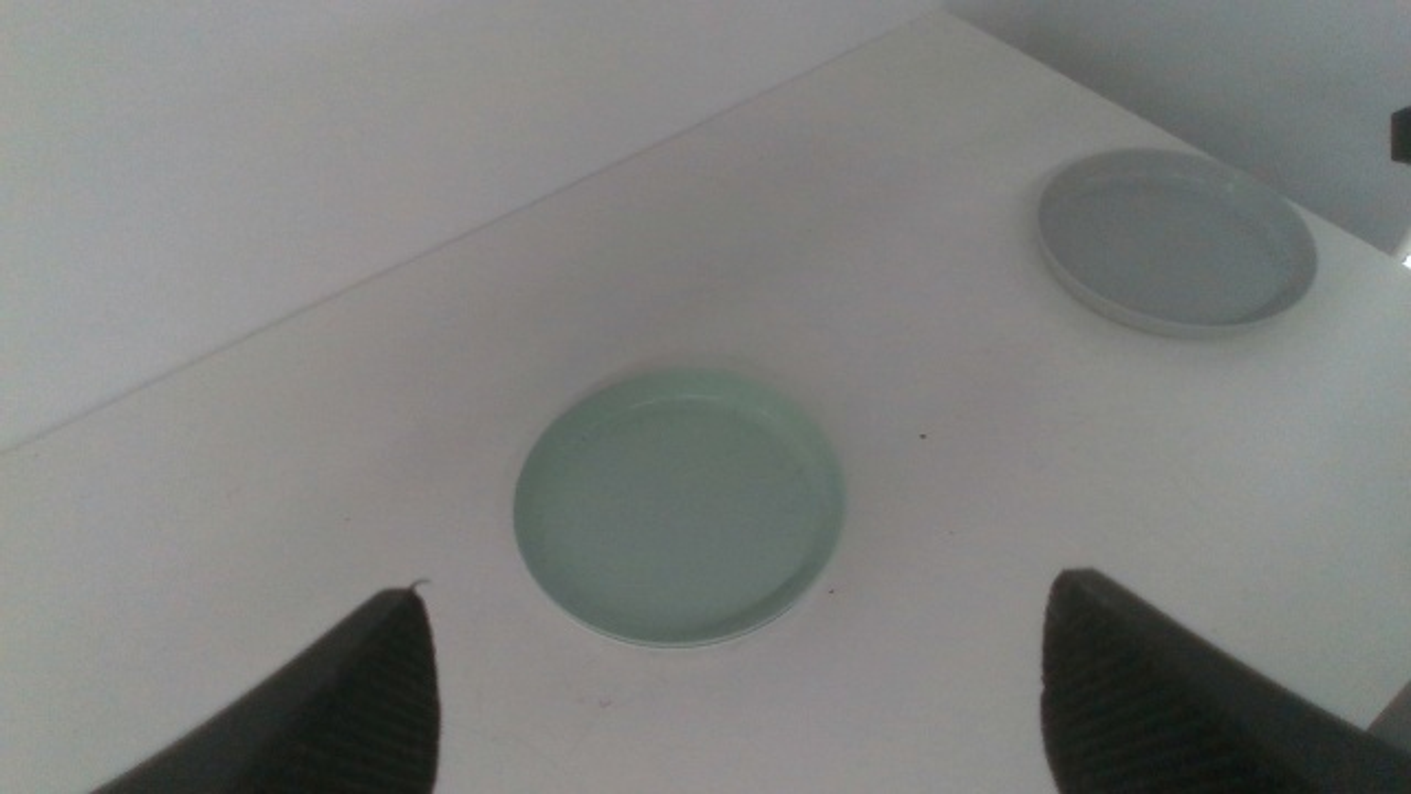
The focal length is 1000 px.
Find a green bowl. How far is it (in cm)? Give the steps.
Pixel: (677, 506)
Opposite edges: (514, 507), (843, 507)
Apparent size = 843 - 514 = 329 px
Actual size: about 18.5 cm
Distance = focal length * actual size / apparent size = 1000 * 18.5 / 329 = 56.2 cm
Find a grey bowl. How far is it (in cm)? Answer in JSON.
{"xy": [1176, 234], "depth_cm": 69.8}
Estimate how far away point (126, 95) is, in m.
0.533
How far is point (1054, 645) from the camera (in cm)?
11.4
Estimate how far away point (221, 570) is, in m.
0.562
